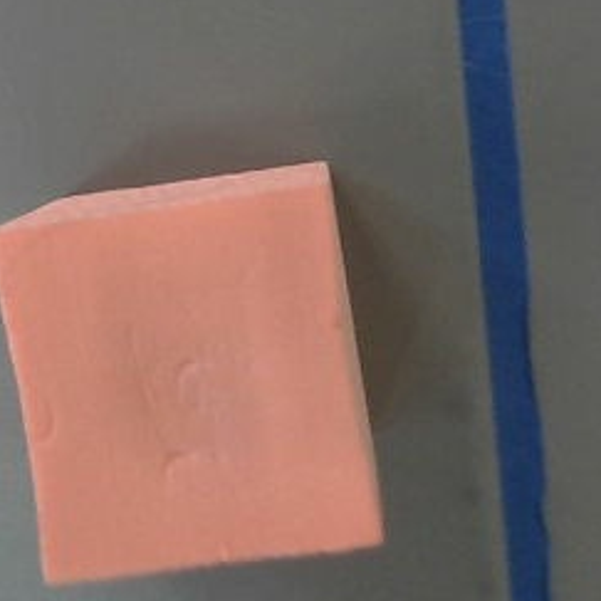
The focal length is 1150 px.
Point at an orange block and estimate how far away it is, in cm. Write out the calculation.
Pixel: (176, 312)
Edge pixels: (23, 402), (353, 350)
Apparent span = √((353 − 23)² + (402 − 350)²) = 334 px
Physical span ≈ 5.6 cm
Distance = focal length × physical span / apparent span = 1150 × 5.6 / 334 = 19.3 cm
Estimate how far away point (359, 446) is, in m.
0.190
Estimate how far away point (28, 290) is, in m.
0.194
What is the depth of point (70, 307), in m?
0.193
